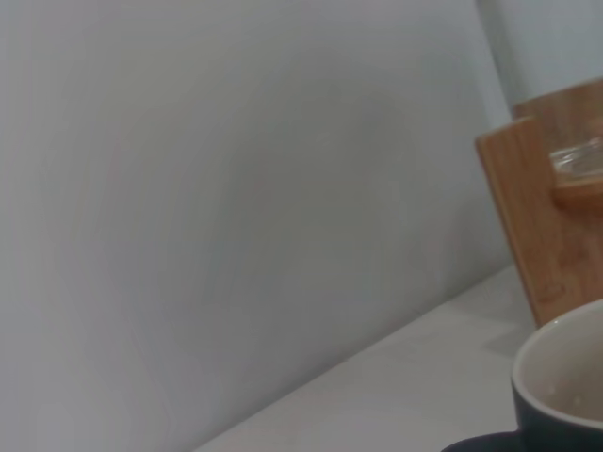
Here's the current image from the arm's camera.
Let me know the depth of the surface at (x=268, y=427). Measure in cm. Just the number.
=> 40.2
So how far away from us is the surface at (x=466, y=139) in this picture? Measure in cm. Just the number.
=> 53.9
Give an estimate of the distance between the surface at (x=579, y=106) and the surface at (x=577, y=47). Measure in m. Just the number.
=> 0.081
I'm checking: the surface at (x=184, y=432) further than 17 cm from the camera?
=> yes
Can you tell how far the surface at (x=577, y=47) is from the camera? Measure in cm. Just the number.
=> 44.3
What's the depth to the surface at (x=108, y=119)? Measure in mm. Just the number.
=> 378
